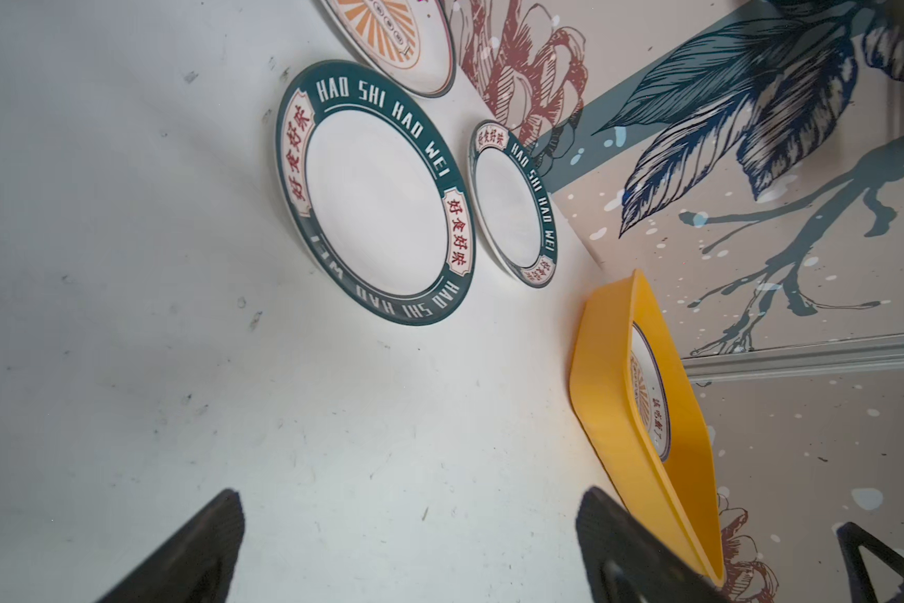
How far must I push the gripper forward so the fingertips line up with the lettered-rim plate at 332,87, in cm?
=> 21.1 cm
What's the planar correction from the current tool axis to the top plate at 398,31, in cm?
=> 0.4 cm left and 15.2 cm up
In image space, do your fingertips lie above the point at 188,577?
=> yes
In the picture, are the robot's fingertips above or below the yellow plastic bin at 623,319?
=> below
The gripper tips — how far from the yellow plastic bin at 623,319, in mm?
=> 401 mm
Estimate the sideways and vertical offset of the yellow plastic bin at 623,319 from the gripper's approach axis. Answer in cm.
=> 25.4 cm right and 10.8 cm down
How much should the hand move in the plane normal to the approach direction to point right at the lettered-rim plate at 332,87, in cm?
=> 4.8 cm left and 10.4 cm up
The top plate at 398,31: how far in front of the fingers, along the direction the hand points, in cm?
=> 32.5 cm
